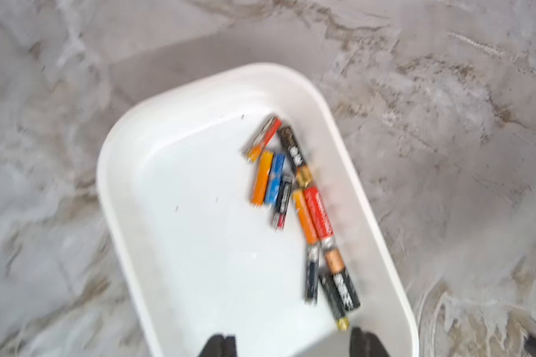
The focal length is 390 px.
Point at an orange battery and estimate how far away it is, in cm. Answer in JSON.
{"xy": [265, 156], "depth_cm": 33.0}
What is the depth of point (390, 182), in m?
0.36
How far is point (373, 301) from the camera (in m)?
0.30
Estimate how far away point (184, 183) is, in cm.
31.8
